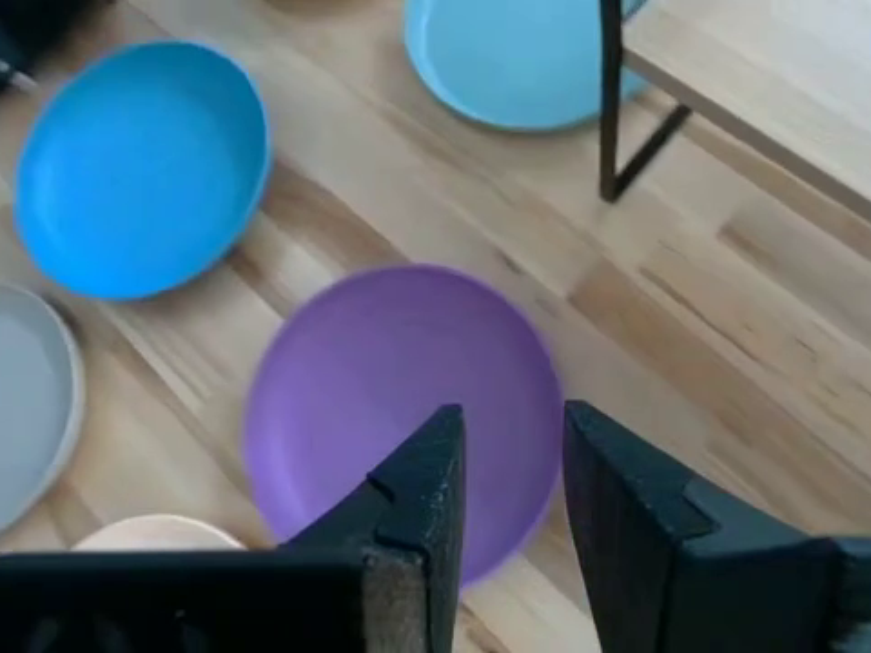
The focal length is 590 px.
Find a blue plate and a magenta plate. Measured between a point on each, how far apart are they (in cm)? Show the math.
Blue plate: at (144, 171), depth ≈ 44.2 cm
Magenta plate: at (409, 341), depth ≈ 37.7 cm
Gap across the image ≈ 24.3 cm
Depth gap = 44.2 - 37.7 = 6.5 cm
Total distance = √(gap across the image² + depth gap²) = √(24.3² + 6.5²) = 25.2 cm
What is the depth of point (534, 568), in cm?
34.3
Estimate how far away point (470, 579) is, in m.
0.328
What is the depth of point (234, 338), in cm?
40.6
